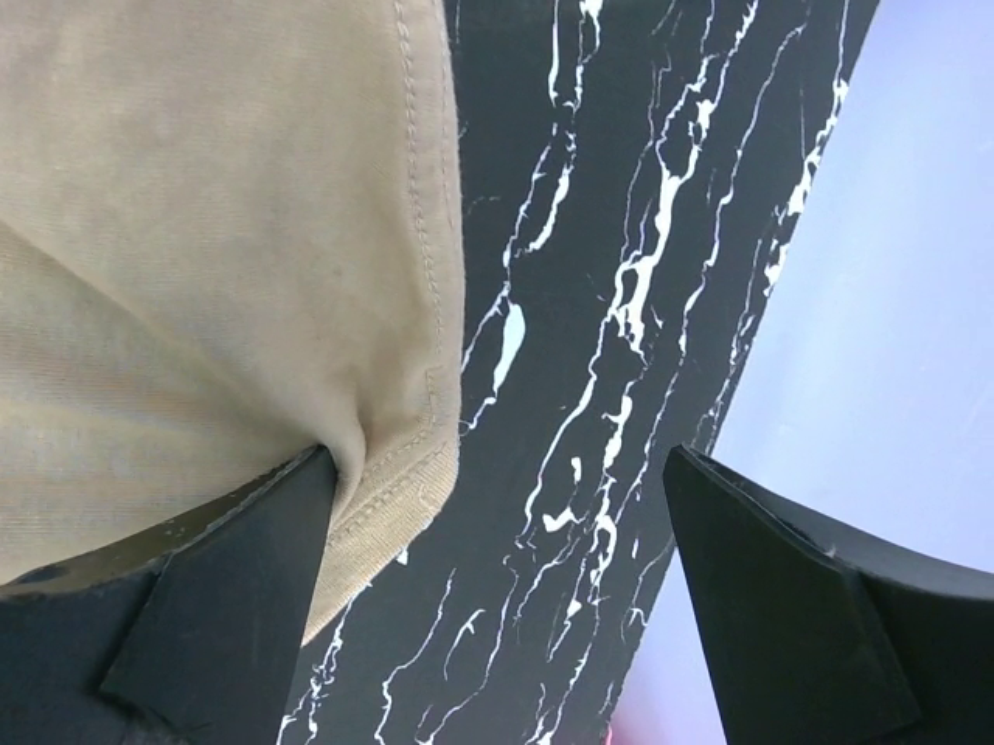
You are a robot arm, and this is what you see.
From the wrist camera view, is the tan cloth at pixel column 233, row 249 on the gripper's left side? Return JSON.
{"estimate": true}
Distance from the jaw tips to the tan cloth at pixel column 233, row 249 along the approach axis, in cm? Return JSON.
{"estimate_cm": 1.7}
